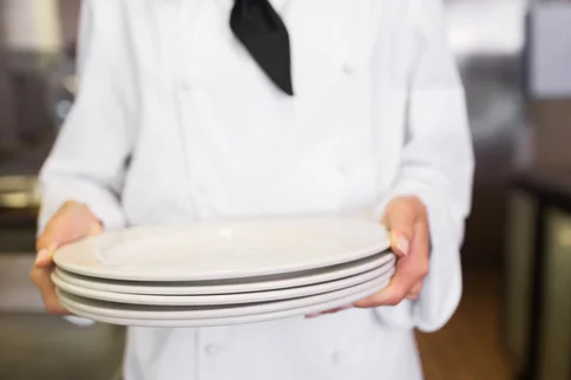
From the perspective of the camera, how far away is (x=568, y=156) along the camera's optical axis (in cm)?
262

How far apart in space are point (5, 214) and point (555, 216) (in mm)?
1579

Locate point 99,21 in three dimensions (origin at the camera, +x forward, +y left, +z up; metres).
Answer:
(0.74, 0.21, 0.19)

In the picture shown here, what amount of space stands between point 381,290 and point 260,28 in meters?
0.29

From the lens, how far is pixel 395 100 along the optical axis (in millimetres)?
746

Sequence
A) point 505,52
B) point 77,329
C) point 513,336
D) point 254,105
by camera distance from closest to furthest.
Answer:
1. point 254,105
2. point 77,329
3. point 513,336
4. point 505,52

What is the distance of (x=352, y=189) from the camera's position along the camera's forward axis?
0.73 meters

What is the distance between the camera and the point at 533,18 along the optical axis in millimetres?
2515

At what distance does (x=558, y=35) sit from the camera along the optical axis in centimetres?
253

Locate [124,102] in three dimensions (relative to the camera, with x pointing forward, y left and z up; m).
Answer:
(0.76, 0.19, 0.10)

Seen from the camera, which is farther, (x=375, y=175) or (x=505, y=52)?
(x=505, y=52)

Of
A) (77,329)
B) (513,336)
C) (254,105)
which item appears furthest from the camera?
(513,336)

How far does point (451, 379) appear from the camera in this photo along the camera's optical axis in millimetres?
2488

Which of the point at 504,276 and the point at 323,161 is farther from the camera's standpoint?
the point at 504,276

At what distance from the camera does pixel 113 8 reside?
2.43 feet

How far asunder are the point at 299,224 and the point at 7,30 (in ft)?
6.81

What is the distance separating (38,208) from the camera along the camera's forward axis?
1465 mm

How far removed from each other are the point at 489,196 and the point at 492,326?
1.19 metres

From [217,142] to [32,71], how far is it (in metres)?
2.07

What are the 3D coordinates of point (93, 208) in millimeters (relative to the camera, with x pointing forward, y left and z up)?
(728, 213, -20)

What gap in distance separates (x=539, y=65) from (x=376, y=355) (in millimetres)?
2130

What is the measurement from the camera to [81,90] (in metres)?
0.75

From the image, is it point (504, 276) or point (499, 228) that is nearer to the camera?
point (504, 276)
